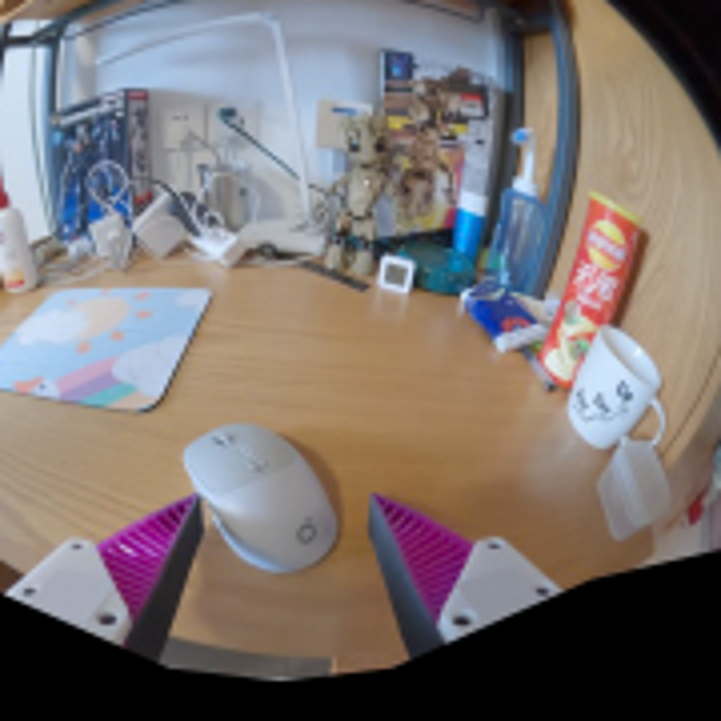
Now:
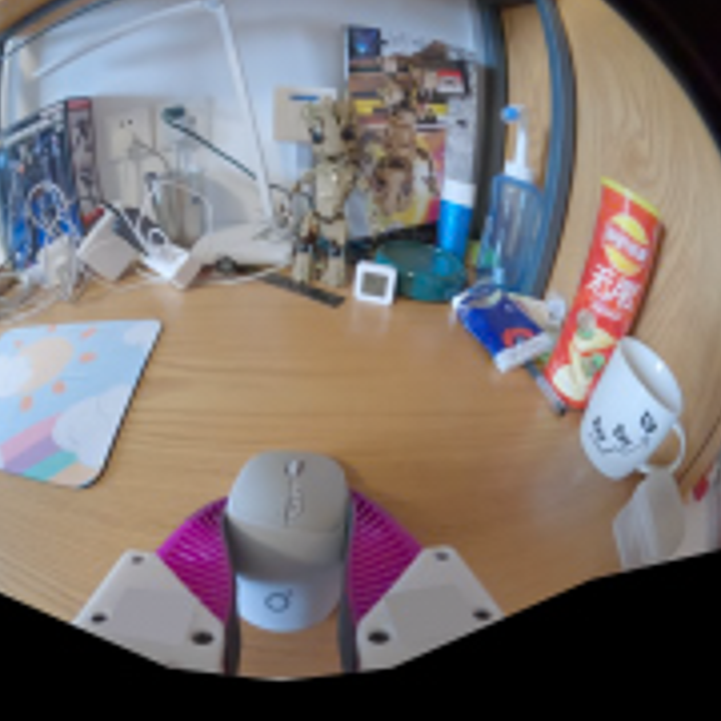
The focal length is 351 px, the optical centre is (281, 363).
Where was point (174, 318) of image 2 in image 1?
[221, 290]
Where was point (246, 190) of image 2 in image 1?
[286, 188]
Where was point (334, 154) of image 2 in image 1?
[367, 162]
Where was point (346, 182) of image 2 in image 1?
[376, 187]
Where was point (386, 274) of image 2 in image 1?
[406, 266]
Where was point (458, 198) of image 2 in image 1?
[472, 207]
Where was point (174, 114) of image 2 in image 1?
[228, 114]
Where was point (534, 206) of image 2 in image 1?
[538, 217]
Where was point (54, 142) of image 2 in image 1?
[113, 126]
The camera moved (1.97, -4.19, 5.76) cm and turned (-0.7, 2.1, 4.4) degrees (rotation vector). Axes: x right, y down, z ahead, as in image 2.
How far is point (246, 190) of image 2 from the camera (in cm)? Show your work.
In image 1: (286, 188)
Lens distortion: too large to triangulate
Estimated depth ≈ 51.0 cm
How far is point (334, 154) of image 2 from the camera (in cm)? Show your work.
In image 1: (367, 162)
Lens distortion: too large to triangulate
Estimated depth ≈ 36.8 cm
